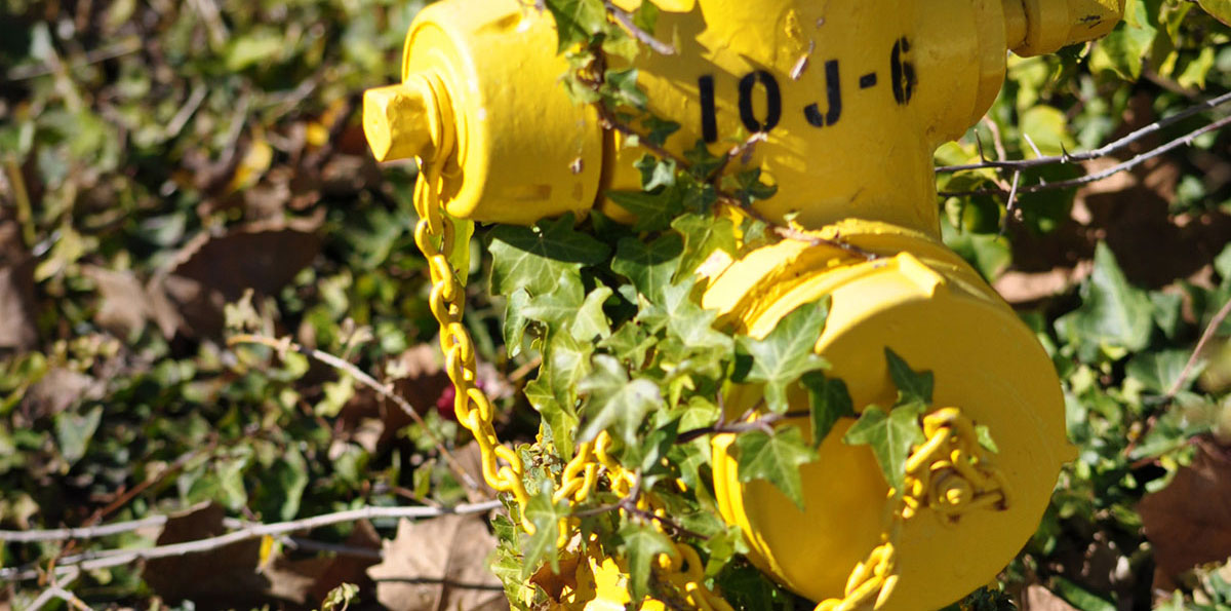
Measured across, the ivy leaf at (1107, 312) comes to 5.3cm.
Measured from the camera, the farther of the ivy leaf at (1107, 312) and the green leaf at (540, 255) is the ivy leaf.
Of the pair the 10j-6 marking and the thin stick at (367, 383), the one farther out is the thin stick.
